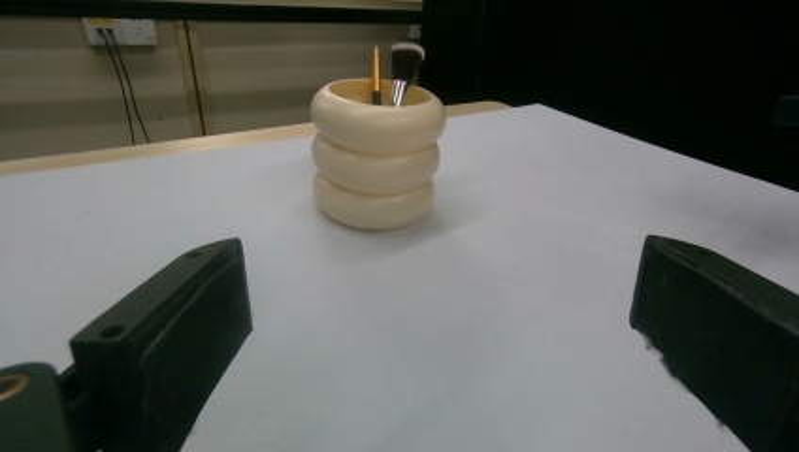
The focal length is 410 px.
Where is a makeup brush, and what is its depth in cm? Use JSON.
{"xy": [406, 51], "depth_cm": 32.4}
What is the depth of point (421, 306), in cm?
25.9
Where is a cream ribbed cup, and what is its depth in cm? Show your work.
Position in the image: (375, 145)
Edge pixels: (313, 154), (438, 154)
Size in pixels = 438 − 313 = 125 px
Real size ≈ 9.4 cm
Depth = focal length × real size / size in pixels = 410 × 9.4 / 125 = 30.8 cm
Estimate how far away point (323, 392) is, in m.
0.20
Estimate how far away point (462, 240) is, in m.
0.33
